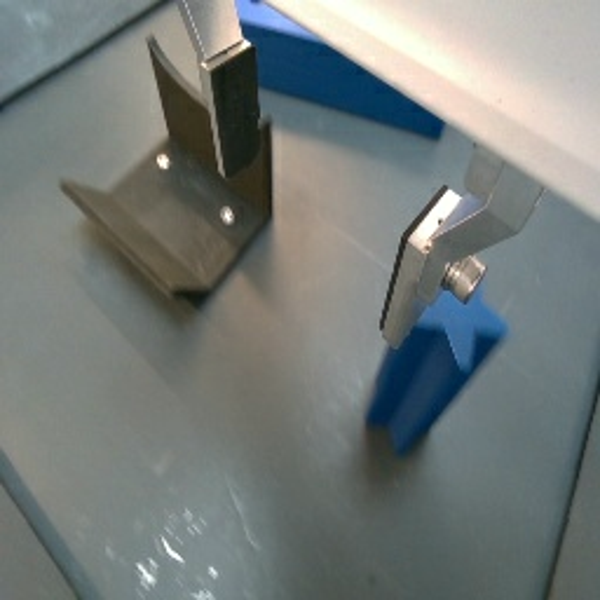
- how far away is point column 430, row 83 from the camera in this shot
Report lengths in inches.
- around 2.8 inches
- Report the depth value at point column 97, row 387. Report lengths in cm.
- around 24.3 centimetres
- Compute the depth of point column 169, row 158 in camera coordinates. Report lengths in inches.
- around 12.7 inches
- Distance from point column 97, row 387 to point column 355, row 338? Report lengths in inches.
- around 7.0 inches
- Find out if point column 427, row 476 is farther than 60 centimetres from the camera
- no
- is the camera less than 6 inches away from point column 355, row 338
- no
